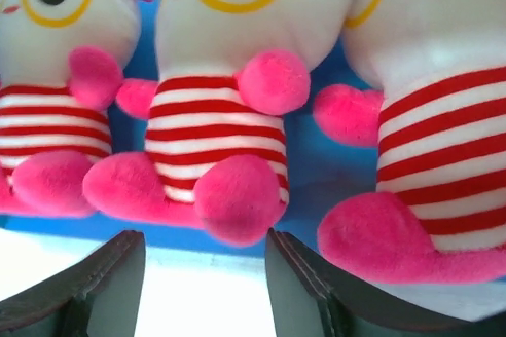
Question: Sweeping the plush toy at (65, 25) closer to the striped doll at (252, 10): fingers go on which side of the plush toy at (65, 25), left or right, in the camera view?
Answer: Left.

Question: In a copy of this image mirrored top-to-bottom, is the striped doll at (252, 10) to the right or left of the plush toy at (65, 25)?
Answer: Right.

